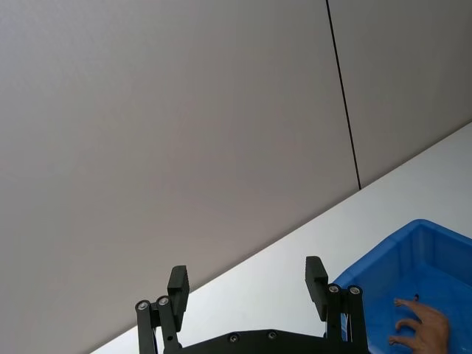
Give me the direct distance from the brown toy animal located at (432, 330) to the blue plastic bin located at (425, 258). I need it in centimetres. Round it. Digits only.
11
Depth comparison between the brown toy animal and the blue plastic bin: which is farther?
blue plastic bin
